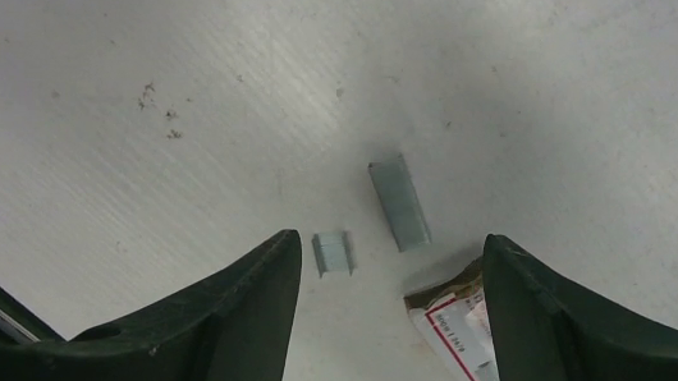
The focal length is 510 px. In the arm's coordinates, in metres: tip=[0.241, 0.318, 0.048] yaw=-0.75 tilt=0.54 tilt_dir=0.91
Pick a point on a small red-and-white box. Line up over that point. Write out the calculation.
Small red-and-white box: at (459, 336)
Going straight down, the gripper lands at: (398, 197)
Error right in the image ≈ 0.024 m
Error up in the image ≈ -0.055 m
Image right, in the arm's axes = (cos(yaw), sin(yaw)) = (cos(-0.75), sin(-0.75)) = (0.732, -0.682)
Image up, in the arm's axes = (-sin(yaw), cos(yaw)) = (0.682, 0.732)
Move = error right × image right + error up × image up = 0.024 × (0.732, -0.682) + (-0.055) × (0.682, 0.732) = (-0.020, -0.057) m
Target = tip + move = (0.241, 0.318) + (-0.020, -0.057) = (0.221, 0.261) m
Length of the move = √((-0.020)² + (-0.057)²) = 0.060 m
Lined up to begin with (within 0.02 m)? 0.060 ≥ 0.02, so no
